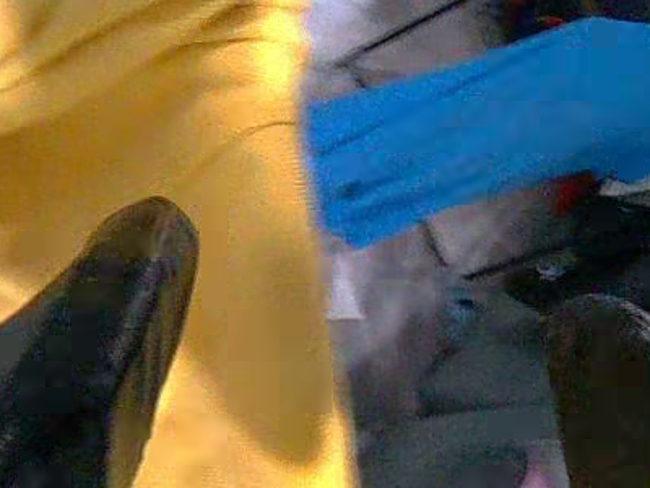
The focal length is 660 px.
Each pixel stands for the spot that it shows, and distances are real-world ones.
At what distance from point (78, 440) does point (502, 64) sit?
749 mm

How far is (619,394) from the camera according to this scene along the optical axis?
8.2cm

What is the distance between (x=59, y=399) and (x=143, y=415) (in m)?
0.01

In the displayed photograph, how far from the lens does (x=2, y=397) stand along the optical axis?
5.8cm

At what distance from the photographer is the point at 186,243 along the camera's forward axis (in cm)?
9.1

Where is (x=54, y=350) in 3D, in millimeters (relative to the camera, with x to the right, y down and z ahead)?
(-26, 10, 63)

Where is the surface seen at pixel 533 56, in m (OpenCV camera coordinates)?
(0.230, -0.206, 0.730)

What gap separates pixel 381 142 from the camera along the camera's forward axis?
0.82m

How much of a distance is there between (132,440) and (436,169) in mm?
796

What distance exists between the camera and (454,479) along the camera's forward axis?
2.959ft

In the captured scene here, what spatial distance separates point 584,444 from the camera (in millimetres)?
89

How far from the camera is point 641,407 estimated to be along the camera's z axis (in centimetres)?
7.8

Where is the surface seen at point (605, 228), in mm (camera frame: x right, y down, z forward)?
(381, -21, 892)

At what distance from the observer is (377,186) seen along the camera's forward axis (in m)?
0.86

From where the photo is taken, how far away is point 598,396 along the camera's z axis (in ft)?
0.29
